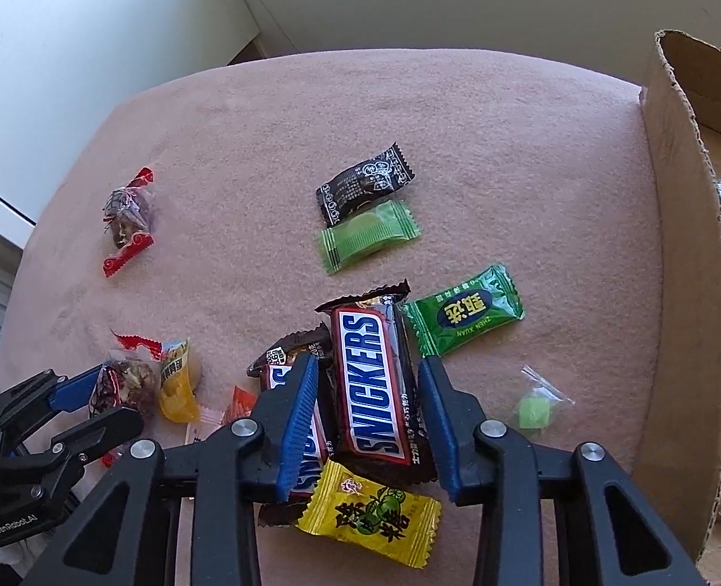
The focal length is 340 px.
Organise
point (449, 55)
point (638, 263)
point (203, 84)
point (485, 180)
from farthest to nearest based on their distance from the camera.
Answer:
point (203, 84)
point (449, 55)
point (485, 180)
point (638, 263)

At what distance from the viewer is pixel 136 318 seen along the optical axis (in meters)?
0.187

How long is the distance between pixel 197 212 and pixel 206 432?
0.140 m

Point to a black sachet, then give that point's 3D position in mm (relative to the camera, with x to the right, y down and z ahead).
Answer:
[365,187], at (2, -52, 163)

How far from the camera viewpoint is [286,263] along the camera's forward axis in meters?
0.171

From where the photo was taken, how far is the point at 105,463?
0.485ft

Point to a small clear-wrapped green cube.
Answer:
[535,410]

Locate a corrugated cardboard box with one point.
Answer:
[690, 287]

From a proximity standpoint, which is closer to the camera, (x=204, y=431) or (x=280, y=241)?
(x=204, y=431)

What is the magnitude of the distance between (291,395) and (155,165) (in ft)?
0.859

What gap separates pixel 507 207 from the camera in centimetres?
14.8

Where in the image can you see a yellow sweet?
(371, 518)

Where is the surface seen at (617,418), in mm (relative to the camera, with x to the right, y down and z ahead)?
(101, 51, 101)

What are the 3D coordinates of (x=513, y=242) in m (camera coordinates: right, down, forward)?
(0.068, -0.022, 0.141)

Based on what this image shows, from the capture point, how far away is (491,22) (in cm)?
43.2

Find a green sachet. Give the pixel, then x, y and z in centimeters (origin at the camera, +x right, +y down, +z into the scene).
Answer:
(465, 318), at (4.1, 1.0, 12.9)

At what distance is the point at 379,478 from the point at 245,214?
0.158 m

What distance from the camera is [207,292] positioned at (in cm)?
17.9

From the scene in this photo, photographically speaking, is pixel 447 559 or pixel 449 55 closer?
pixel 447 559

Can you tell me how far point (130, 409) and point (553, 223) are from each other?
0.219m

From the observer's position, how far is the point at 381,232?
15.6cm

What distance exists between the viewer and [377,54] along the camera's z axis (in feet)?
0.732
